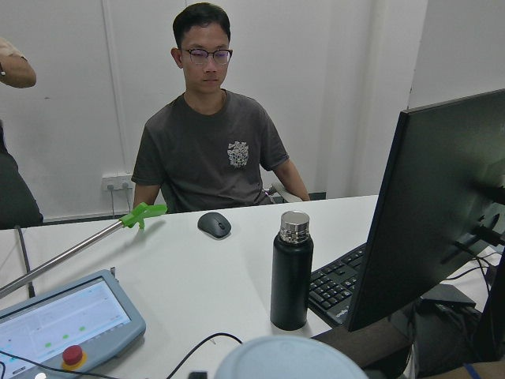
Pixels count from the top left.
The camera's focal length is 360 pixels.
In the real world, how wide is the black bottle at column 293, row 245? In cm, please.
6.6 cm
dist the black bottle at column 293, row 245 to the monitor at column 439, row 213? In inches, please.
9.0 in
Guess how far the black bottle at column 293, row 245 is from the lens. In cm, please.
61.1 cm
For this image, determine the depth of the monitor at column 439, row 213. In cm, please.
48.6 cm
